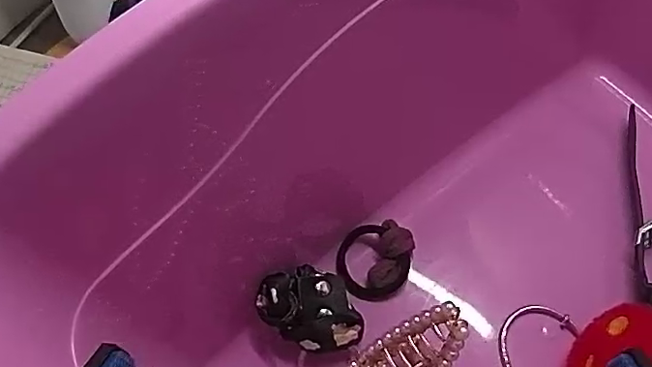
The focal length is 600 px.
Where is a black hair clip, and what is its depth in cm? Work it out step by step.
Location: (304, 304)
Endpoints: (288, 271), (327, 351)
Apparent span = sqrt((327 - 288)^2 + (351 - 271)^2) = 89 px
Real span: about 3.9 cm
Distance = focal length * real span / apparent span = 600 * 3.9 / 89 = 26.3 cm
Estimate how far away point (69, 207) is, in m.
0.141
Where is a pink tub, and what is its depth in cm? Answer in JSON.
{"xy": [432, 45], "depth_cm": 22.1}
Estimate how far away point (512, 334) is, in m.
0.278
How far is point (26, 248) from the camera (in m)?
0.134
